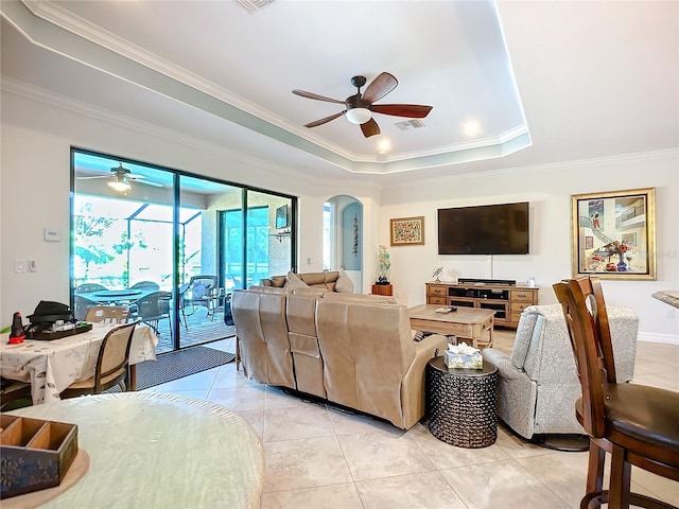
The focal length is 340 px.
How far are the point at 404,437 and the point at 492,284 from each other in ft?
13.0

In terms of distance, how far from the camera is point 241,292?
3.05 m

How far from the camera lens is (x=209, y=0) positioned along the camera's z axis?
2.39 metres

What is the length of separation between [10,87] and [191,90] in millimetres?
1429

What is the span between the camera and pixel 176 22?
2621 mm

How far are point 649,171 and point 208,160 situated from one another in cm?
620

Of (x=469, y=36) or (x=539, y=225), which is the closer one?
(x=469, y=36)

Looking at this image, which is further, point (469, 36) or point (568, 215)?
point (568, 215)

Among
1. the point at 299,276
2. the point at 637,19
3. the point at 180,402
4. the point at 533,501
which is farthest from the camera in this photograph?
the point at 299,276

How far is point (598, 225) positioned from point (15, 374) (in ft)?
21.8

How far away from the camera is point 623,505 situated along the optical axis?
1217mm

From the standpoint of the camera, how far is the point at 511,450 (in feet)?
7.11

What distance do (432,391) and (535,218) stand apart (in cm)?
449

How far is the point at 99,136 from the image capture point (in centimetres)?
355

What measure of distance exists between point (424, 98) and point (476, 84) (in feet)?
1.83

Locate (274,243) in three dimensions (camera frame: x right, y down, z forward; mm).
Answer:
(-1172, -200, 6188)

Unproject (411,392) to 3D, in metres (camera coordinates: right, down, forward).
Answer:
(0.48, 0.93, 2.30)

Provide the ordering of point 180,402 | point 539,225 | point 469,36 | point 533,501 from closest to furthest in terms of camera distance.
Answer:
point 180,402 < point 533,501 < point 469,36 < point 539,225

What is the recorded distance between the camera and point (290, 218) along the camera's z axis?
629 cm

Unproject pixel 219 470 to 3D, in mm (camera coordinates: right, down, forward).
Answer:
(-275, 493, 786)

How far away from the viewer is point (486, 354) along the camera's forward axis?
257cm

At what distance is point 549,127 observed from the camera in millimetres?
3969

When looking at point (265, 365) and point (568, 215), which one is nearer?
point (265, 365)
